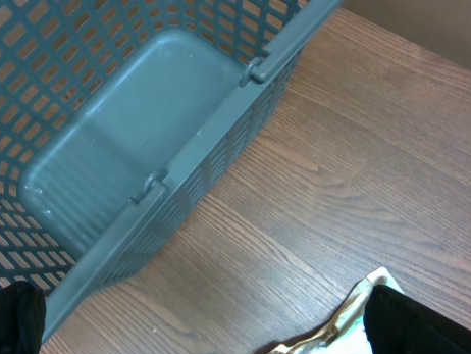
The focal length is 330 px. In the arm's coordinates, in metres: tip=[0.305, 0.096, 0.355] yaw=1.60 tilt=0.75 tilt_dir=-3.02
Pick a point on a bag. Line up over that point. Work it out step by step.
Bag: pixel (330, 342)
Going straight down, the gripper lands at: (219, 286)
Error right in the picture ~ 0.127 m
Error up in the picture ~ -0.061 m
Picture right, in the arm's axes = (cos(yaw), sin(yaw)) = (cos(1.60), sin(1.60)) = (-0.029, 1.000)
Picture up, in the arm's axes = (-sin(yaw), cos(yaw)) = (-1.000, -0.029)
Move = error right * picture right + error up * picture up = 0.127 * (-0.029, 1.000) + (-0.061) * (-1.000, -0.029) = (0.057, 0.129) m
New position = tip + move = (0.305, 0.096) + (0.057, 0.129) = (0.362, 0.225) m
Length of the move = sqrt(0.057**2 + 0.129**2) = 0.141 m
Lined up already (within 0.02 m)? 0.141 >= 0.02, so no
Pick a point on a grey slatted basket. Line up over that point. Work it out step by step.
Grey slatted basket: pixel (125, 153)
Going straight down, the gripper lands at: (219, 286)
Error right in the picture ~ -0.136 m
Error up in the picture ~ 0.187 m
Picture right, in the arm's axes = (cos(yaw), sin(yaw)) = (cos(1.60), sin(1.60)) = (-0.029, 1.000)
Picture up, in the arm's axes = (-sin(yaw), cos(yaw)) = (-1.000, -0.029)
Move = error right * picture right + error up * picture up = -0.136 * (-0.029, 1.000) + 0.187 * (-1.000, -0.029) = (-0.183, -0.141) m
New position = tip + move = (0.305, 0.096) + (-0.183, -0.141) = (0.122, -0.045) m
Length of the move = sqrt((-0.183)**2 + (-0.141)**2) = 0.231 m
Lined up already (within 0.02 m)? 0.231 >= 0.02, so no
